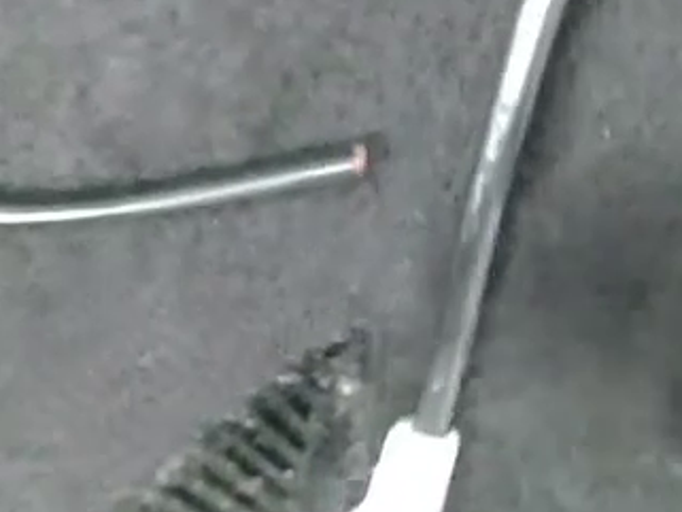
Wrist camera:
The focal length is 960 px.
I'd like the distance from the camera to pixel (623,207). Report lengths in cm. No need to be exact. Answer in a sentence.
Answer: From where the picture was taken, pixel (623,207) is about 12 centimetres away.
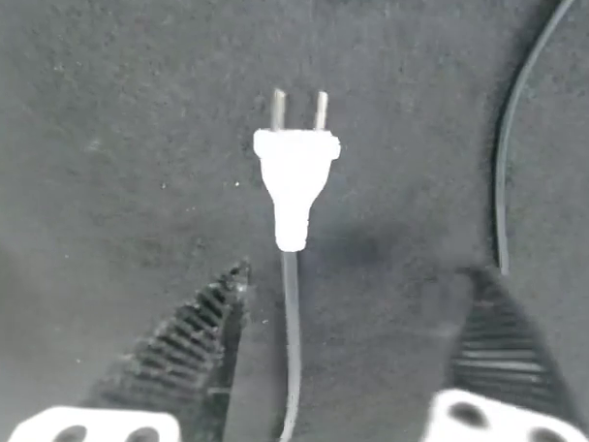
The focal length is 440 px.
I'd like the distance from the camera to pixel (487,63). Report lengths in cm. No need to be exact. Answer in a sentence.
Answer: From where the picture was taken, pixel (487,63) is about 12 centimetres away.
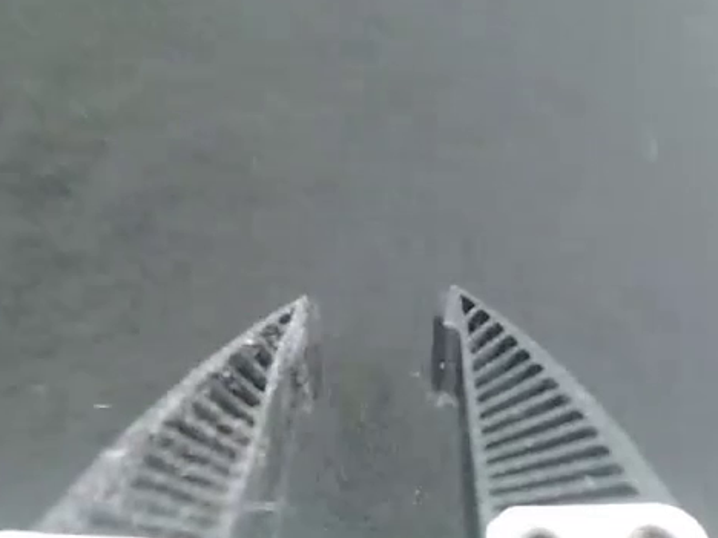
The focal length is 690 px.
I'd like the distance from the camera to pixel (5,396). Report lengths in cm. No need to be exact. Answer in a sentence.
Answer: From where the picture was taken, pixel (5,396) is about 18 centimetres away.
